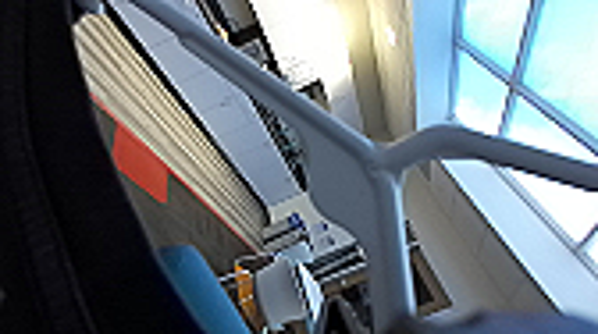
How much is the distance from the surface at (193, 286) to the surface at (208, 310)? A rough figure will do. About 0.1 m.
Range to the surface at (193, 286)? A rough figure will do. About 1.2 m.
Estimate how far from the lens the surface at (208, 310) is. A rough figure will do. 1.2 m, roughly.
